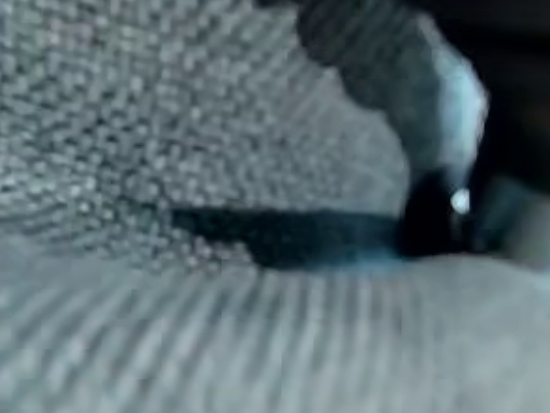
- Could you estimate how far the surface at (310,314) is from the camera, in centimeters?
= 7.0
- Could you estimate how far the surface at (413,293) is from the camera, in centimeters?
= 7.8
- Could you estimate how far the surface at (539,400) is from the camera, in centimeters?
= 7.3
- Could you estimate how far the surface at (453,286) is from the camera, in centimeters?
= 8.2
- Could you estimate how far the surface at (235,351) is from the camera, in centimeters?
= 6.3
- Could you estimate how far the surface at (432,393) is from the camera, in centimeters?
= 6.8
